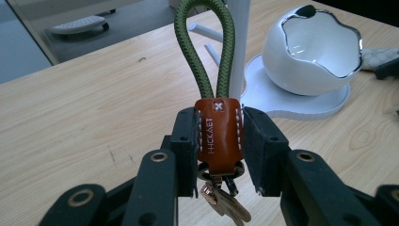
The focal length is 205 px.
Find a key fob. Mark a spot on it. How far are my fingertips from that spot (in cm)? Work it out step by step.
Where the fingertips would meet: pixel (217, 126), depth: about 11.4 cm
Key fob: pixel (218, 135), depth: about 8.9 cm
Ahead = object depth - fingertip depth = 8.9 - 11.4 = -2.5 cm
Right of the fingertips: about -0.1 cm
Down from the fingertips: about 0.2 cm
Straight-line distance = sqrt(ahead^2 + right^2 + down^2) = sqrt((-2.5)^2 + (-0.1)^2 + 0.2^2) = 2.5 cm
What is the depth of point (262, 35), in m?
0.462
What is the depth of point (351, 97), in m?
0.327
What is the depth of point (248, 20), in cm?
18.1
